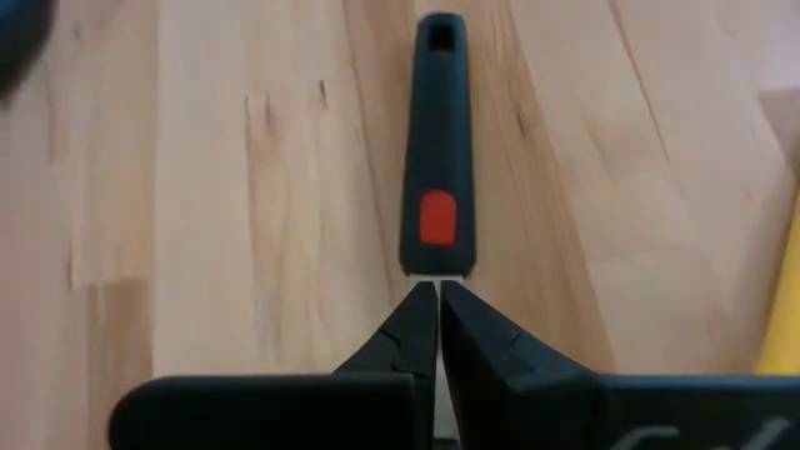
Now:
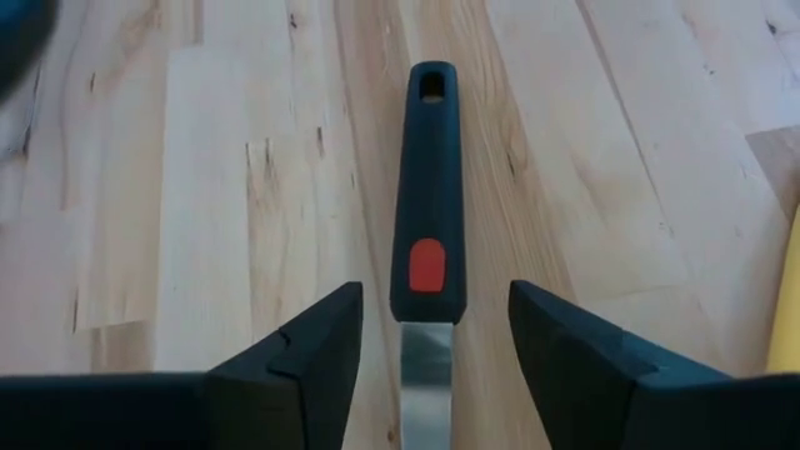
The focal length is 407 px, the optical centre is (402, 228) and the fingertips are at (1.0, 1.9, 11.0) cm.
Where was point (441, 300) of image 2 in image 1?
[452, 253]
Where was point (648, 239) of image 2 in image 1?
[657, 199]
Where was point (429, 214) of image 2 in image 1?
[439, 168]
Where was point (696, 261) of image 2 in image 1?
[705, 223]
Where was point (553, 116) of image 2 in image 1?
[563, 71]
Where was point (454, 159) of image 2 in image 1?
[464, 110]
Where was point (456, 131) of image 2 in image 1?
[466, 85]
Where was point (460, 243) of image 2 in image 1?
[471, 197]
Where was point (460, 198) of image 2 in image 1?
[470, 151]
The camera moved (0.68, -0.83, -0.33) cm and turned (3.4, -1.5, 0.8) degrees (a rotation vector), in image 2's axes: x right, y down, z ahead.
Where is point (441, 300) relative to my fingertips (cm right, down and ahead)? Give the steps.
In image 1: (452, 253)
Lens distortion: small
With the camera's turn undone = (452, 253) rotated by (-3.4, 1.5, -0.8) degrees = (464, 277)
Shift in x = 464 - 441 = 23 px
Pixels from centre = 464 - 402 = 62 px
Depth = (focal length · move right - pixels from centre · move ahead) / shift = (407 · 0.68 - 62 · (-0.33)) / 23 = (276.76 - (-20.46)) / 23 = 297.22 / 23 = 12.9 cm
Right of the camera = (x - centre x) · depth / focal length = (441 - 402) · 12.9 / 407 = 1.2 cm
Down from the camera = (y - centre y) · depth / focal length = (300 - 228) · 12.9 / 407 = 2.3 cm
Offset = (right, down, depth) - fingertips = (1.2, 2.3, 12.9) - (1.0, 1.9, 11.0) = (0.2, 0.4, 1.9) cm
Would the fingertips close on that exact spot? no
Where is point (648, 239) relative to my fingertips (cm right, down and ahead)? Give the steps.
In image 1: (657, 199)
Lens distortion: small
With the camera's turn undone = (657, 199) rotated by (-3.4, 1.5, -0.8) degrees = (671, 219)
Shift in x = 671 - 648 = 23 px
Pixels from centre = 671 - 402 = 269 px
Depth = (focal length · move right - pixels from centre · move ahead) / shift = (407 · 0.68 - 269 · (-0.33)) / 23 = (276.76 - (-88.77)) / 23 = 365.53 / 23 = 15.9 cm
Right of the camera = (x - centre x) · depth / focal length = (648 - 402) · 15.9 / 407 = 9.6 cm
Down from the camera = (y - centre y) · depth / focal length = (239 - 228) · 15.9 / 407 = 0.4 cm
Offset = (right, down, depth) - fingertips = (9.6, 0.4, 15.9) - (1.0, 1.9, 11.0) = (8.6, -1.5, 4.9) cm
Would the fingertips close on that exact spot? no
